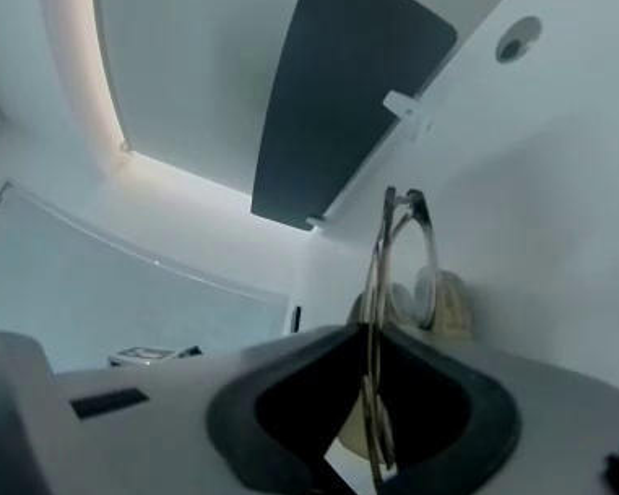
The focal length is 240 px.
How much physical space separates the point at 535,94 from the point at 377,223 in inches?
12.03

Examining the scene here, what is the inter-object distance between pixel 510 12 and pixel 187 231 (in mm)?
1228

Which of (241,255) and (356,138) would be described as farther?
(241,255)

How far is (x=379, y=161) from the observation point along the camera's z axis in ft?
1.554

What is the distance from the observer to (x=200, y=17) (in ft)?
1.464

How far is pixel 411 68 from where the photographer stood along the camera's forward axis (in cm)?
30.2

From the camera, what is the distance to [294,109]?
443 mm

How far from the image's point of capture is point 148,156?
1.048m

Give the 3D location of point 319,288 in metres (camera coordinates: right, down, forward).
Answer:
(0.025, 0.111, 0.680)

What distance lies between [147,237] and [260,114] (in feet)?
2.416

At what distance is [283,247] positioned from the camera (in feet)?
3.809

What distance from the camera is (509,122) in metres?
0.160

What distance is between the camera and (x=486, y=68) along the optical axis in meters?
0.193

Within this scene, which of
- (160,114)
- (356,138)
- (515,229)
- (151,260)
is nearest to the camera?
(515,229)

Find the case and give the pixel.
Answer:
[450,305]

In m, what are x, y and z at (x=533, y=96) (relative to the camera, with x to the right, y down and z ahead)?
(0.193, -0.130, 0.131)

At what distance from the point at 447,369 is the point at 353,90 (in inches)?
17.29

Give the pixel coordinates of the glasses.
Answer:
[403, 260]

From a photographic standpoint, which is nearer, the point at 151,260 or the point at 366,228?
the point at 366,228
